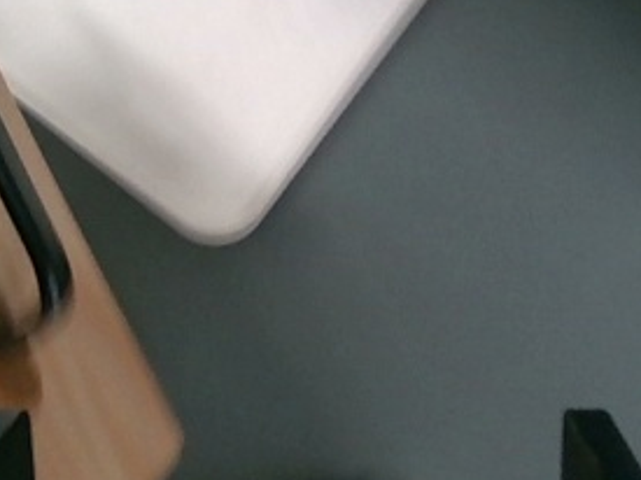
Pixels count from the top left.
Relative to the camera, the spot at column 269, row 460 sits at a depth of 58.4 centimetres.
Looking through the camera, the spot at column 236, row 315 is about 56.9 centimetres away.
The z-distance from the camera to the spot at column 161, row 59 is 54.3 centimetres.
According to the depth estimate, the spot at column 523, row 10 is 51.1 centimetres from the camera.
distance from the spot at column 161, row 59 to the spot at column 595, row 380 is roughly 32.5 centimetres
